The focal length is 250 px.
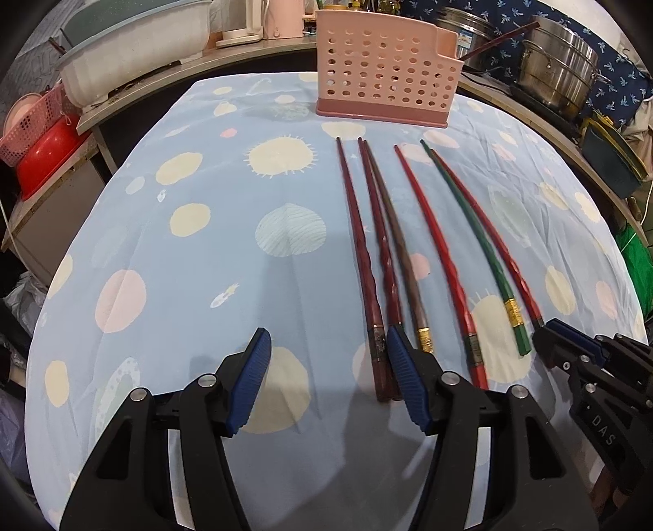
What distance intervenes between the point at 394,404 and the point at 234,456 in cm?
8.2

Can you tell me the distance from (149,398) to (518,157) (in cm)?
44.4

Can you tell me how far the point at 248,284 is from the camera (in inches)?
5.59

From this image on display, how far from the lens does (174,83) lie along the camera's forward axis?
0.342 meters

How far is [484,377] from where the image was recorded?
109 mm

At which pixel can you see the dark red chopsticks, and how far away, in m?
(361, 244), 0.162 m

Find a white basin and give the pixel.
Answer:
(135,44)

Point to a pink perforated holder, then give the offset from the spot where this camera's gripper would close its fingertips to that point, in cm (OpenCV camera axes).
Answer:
[383,73], offset (6.7, -26.1, 9.8)

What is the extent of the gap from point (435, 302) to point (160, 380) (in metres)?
0.164

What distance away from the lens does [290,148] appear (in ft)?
0.742

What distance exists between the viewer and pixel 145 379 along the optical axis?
101mm

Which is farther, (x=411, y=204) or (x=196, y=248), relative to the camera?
(x=411, y=204)

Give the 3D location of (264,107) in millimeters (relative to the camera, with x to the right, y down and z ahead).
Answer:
(-86, -217, 289)

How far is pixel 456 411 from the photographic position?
58 mm

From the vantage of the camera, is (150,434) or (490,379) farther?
(490,379)

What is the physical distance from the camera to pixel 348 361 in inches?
4.70

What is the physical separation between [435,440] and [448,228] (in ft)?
0.478

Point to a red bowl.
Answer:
(49, 155)

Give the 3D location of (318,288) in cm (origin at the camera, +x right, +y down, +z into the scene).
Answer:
(-0.5, 1.3, 14.3)

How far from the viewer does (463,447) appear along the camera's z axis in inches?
1.77
